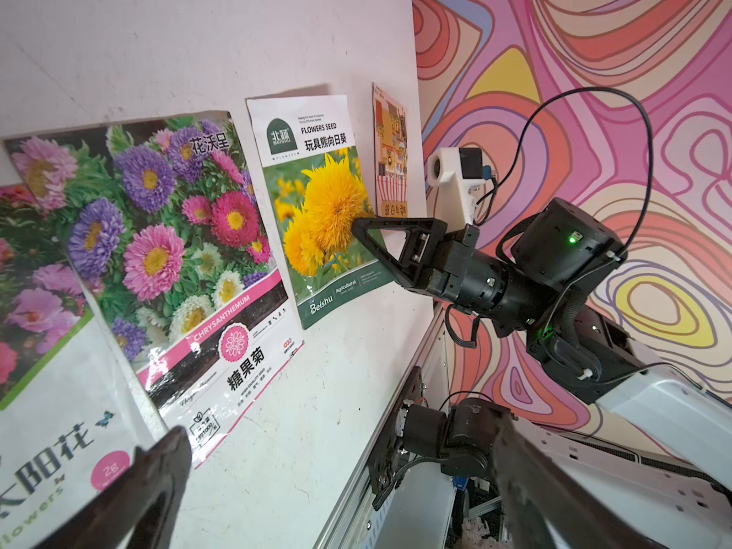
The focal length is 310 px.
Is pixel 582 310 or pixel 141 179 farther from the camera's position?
pixel 582 310

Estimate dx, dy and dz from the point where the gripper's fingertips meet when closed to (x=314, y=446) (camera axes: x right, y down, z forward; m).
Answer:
(-0.040, 0.102, 0.191)

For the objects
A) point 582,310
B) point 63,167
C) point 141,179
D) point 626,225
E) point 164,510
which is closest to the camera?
point 164,510

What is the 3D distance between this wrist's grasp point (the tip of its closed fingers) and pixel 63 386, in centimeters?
12.1

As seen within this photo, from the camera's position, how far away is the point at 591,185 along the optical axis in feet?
1.772

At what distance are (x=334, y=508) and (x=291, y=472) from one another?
0.101m

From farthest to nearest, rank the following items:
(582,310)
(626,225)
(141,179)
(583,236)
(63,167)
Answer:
(626,225)
(582,310)
(583,236)
(141,179)
(63,167)

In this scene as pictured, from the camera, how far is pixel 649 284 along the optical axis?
1.826 feet

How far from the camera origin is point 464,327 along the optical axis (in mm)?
732

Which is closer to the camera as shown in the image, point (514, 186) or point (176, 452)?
point (176, 452)

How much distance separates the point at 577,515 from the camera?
6.7cm

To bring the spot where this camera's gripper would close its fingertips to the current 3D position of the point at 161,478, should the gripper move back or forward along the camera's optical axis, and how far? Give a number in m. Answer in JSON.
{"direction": "back", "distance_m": 0.018}

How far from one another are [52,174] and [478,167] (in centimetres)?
32.8

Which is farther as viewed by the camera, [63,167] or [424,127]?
[424,127]

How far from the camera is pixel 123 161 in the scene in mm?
135

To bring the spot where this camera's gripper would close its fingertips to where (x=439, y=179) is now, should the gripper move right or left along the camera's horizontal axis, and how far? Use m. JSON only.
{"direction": "right", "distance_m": 0.084}

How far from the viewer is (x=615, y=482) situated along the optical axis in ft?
1.195

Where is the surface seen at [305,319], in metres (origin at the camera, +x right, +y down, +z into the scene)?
(-0.054, 0.037, 0.267)

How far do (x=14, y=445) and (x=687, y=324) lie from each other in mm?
797

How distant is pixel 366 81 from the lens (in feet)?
1.167

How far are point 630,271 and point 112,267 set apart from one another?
706 mm

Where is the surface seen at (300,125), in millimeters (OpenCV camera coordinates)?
(-56, -117, 251)

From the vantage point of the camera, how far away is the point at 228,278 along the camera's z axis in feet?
0.628

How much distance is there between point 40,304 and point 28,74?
0.084 meters

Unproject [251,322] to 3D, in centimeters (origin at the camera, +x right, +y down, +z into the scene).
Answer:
(-8.2, 3.2, 21.1)

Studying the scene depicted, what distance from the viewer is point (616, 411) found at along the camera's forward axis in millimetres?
324

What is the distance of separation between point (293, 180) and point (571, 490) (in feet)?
0.768
